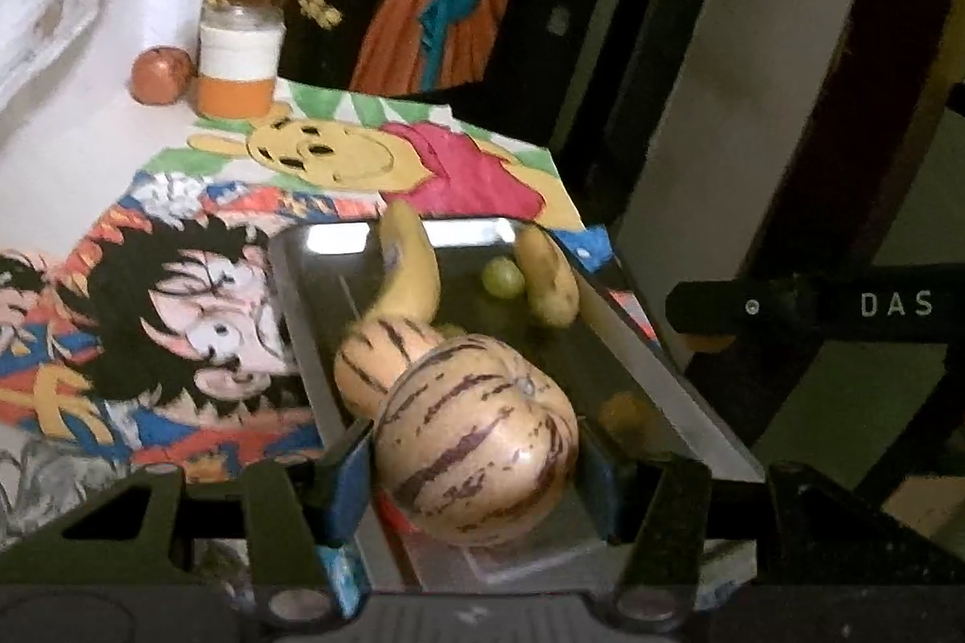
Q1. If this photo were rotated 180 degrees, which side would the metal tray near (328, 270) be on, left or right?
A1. Right.

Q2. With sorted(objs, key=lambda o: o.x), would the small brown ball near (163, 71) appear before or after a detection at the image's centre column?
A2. Before.

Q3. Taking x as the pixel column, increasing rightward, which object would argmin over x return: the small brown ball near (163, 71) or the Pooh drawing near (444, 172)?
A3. The small brown ball.

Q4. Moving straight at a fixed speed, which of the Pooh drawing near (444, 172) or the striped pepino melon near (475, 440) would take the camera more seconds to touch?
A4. The Pooh drawing.

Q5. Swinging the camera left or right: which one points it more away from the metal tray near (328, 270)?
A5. Right.

